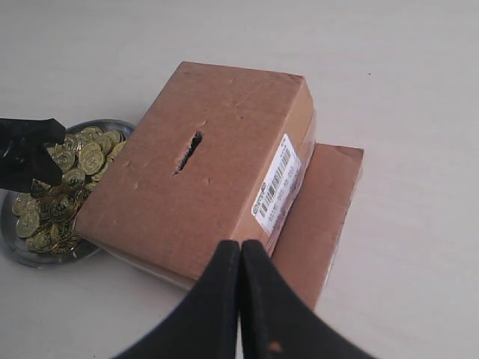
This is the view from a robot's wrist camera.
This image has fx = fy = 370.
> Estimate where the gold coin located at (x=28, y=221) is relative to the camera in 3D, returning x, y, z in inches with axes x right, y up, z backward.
[-9.8, -2.6, -17.4]
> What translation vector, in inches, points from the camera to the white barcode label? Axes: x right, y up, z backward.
[1.4, -0.5, -12.0]
